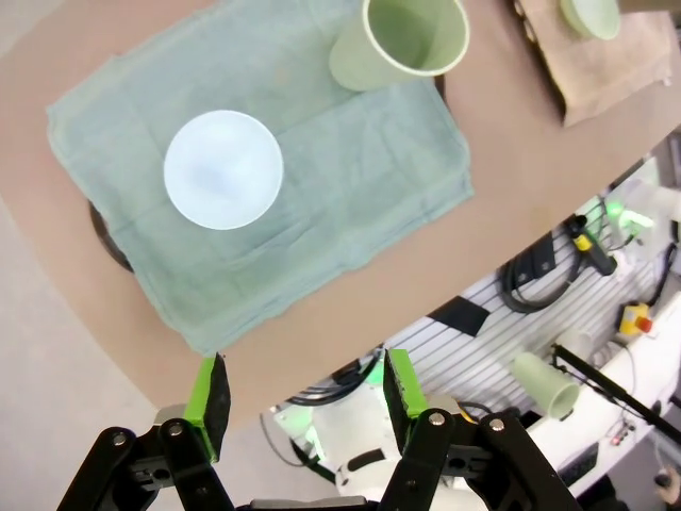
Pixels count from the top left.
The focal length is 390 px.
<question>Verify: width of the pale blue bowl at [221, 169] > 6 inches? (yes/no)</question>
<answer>no</answer>
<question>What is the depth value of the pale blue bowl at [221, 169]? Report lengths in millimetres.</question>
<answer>Around 355 millimetres.</answer>
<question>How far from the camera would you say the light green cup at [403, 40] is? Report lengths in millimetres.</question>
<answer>It's 331 millimetres away.</answer>
